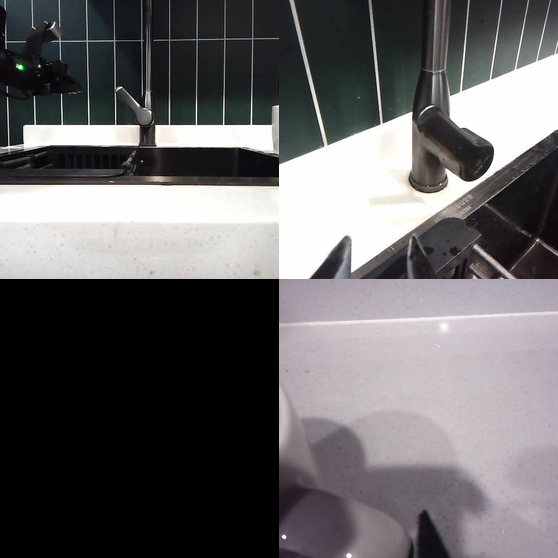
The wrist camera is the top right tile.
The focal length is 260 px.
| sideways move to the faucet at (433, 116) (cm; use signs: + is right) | +3.4 |
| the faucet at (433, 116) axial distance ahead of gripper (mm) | 171 |
